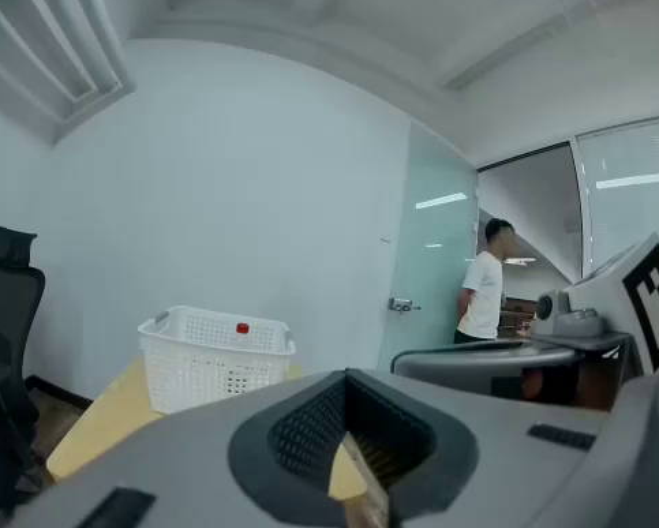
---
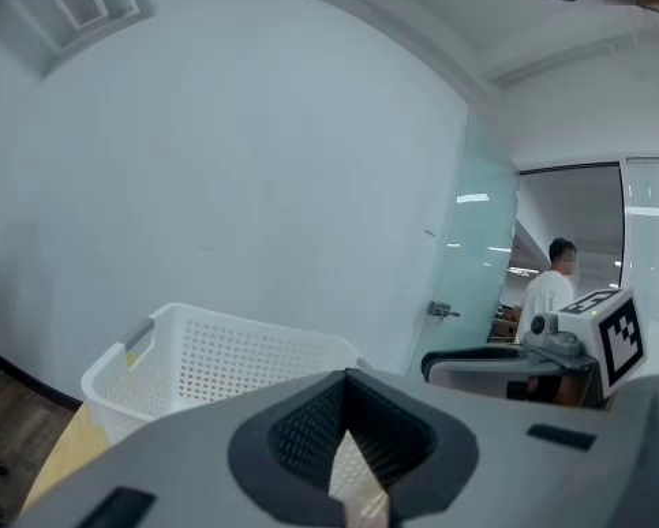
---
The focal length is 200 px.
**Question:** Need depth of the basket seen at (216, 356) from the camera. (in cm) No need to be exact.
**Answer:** 37

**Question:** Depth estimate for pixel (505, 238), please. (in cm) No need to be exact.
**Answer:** 128

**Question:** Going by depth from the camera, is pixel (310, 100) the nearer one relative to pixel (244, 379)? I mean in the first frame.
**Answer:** No.

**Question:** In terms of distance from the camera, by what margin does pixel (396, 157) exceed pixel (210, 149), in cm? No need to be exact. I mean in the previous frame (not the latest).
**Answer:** 42

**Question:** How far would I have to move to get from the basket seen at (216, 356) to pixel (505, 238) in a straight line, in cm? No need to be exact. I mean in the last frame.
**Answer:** 189

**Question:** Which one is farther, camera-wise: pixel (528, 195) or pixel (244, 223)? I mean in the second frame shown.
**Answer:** pixel (528, 195)

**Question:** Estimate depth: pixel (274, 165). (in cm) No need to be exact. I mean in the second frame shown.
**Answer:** 80

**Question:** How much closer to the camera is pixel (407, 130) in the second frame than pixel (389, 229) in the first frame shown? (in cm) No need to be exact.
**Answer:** 38

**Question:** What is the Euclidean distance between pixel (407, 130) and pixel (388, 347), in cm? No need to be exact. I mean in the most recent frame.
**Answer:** 124

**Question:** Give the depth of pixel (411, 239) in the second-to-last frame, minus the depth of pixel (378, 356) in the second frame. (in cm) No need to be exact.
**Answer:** 28

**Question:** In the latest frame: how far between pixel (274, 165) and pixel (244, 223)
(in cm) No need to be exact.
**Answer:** 27

